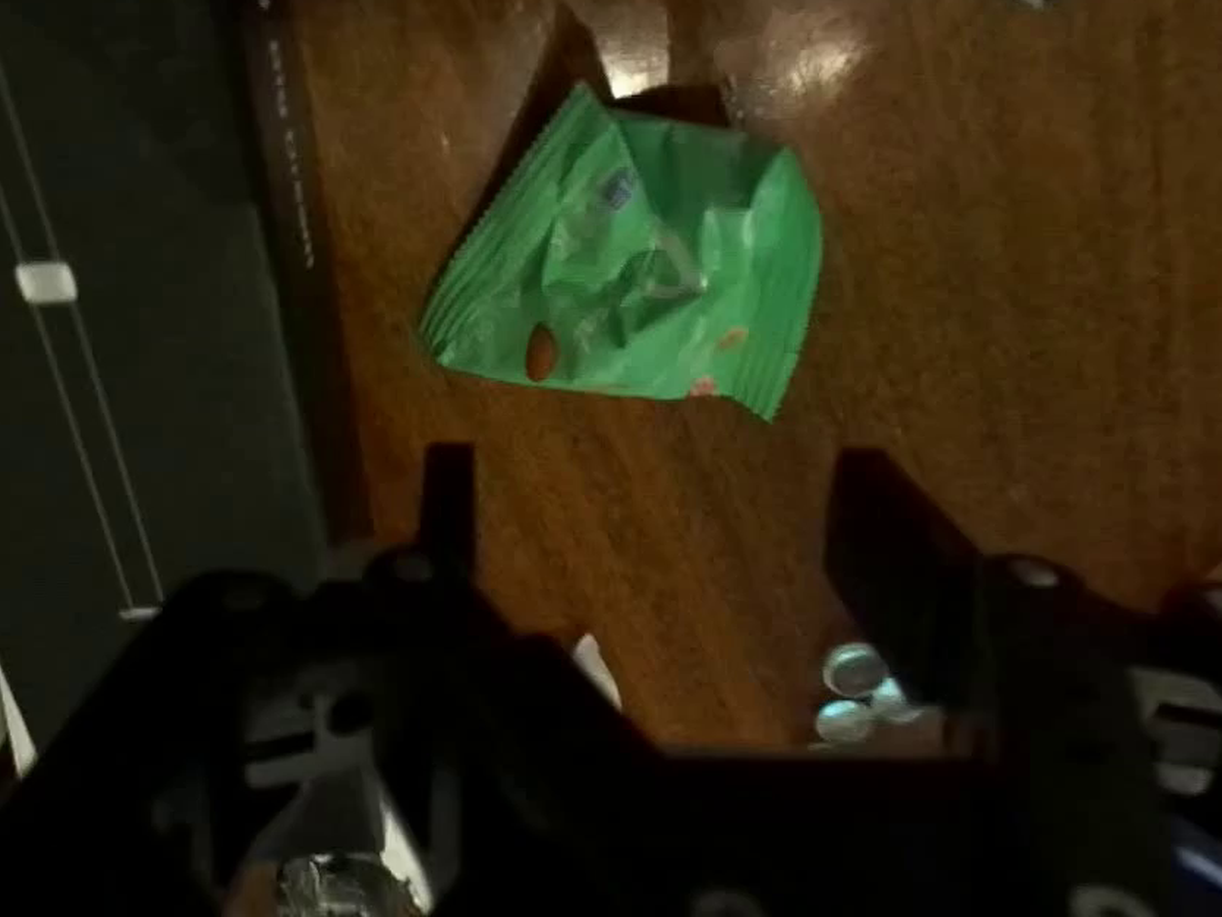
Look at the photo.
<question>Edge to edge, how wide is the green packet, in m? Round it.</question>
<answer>0.08 m.</answer>
